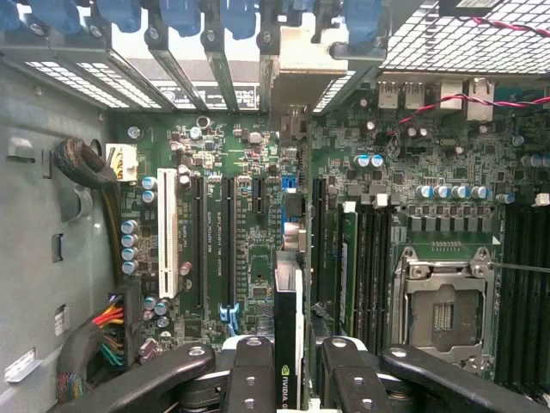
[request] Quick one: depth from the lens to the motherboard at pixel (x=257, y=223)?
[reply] The camera is 23.7 cm from the motherboard at pixel (x=257, y=223).
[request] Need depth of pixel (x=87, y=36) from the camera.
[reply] 11.9 cm from the camera.
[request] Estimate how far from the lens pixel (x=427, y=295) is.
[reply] 24.3 cm or so.
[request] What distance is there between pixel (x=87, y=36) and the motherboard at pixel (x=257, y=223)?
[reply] 14.8 cm or so.
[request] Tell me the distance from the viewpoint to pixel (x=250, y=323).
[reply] It's roughly 24.2 cm from the lens.
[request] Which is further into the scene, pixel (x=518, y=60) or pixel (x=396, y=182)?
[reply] That would be pixel (x=396, y=182).
